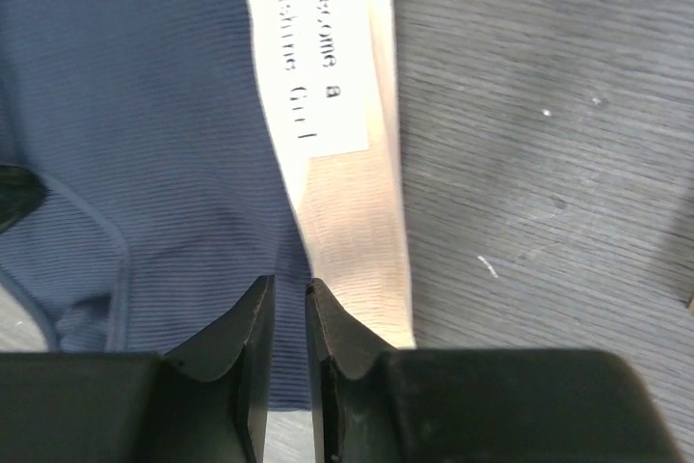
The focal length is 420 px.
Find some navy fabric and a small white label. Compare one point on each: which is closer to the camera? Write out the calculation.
Navy fabric: pixel (92, 91), depth ≈ 15.7 cm
Small white label: pixel (310, 33), depth ≈ 12.4 cm
Compare the depths: 12.4 < 15.7
Closer: small white label
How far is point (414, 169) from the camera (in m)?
0.14
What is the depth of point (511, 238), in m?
0.13
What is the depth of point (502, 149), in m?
0.12
